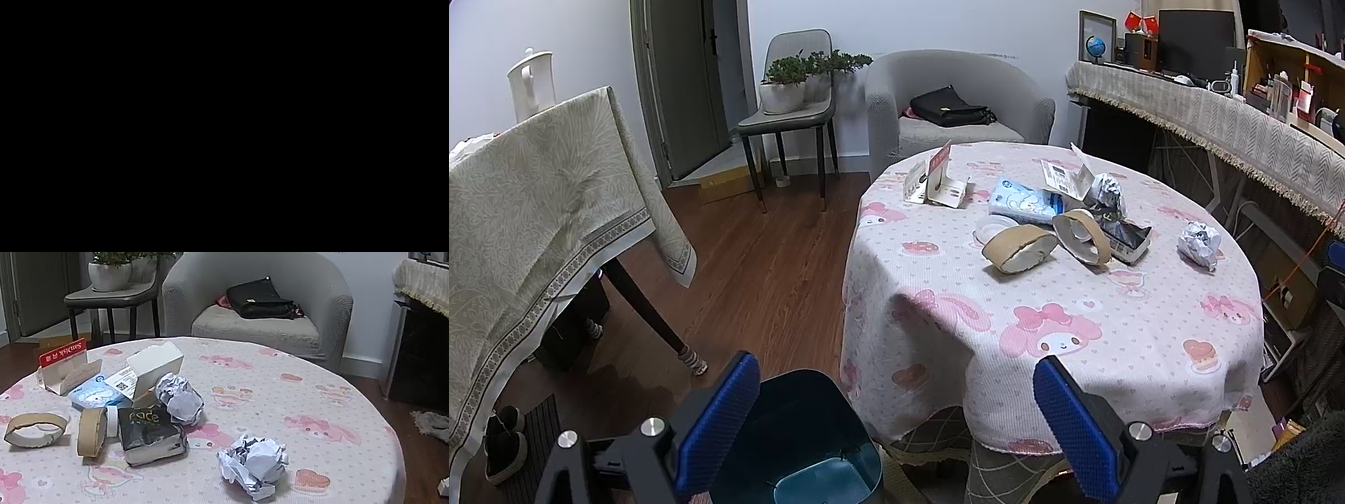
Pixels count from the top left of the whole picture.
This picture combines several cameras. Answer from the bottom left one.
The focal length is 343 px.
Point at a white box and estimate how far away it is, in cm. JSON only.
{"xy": [155, 363], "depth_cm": 35.0}
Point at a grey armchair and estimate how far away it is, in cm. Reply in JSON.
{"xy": [256, 333], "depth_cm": 120.4}
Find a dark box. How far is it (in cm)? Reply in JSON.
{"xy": [153, 435], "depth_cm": 29.6}
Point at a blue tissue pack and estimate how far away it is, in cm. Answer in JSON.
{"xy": [93, 392], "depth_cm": 37.6}
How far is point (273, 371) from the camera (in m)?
0.47
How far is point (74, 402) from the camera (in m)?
0.38
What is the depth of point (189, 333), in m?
1.27
